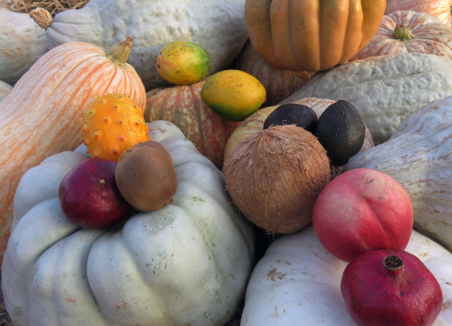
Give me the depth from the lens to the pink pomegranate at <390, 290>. 39.5 centimeters.
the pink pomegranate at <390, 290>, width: 8.8 centimeters.
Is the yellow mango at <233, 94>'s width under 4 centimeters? No.
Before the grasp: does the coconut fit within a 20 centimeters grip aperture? Yes.
